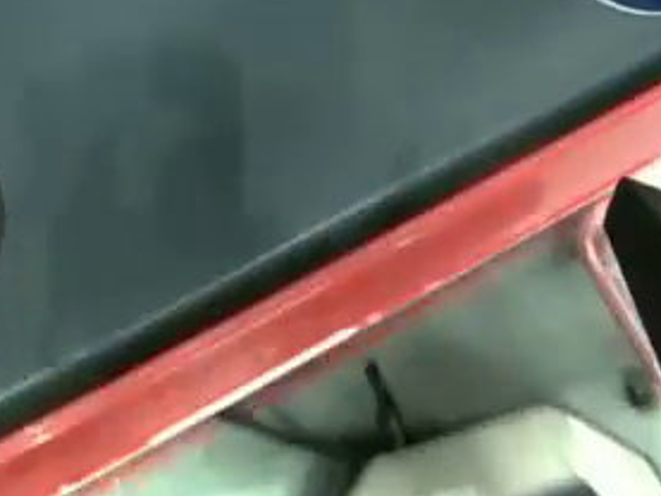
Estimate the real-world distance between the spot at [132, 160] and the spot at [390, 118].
0.078 meters
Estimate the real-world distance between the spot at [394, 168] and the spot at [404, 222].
0.016 meters
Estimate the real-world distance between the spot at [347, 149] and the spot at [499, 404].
1.021 meters
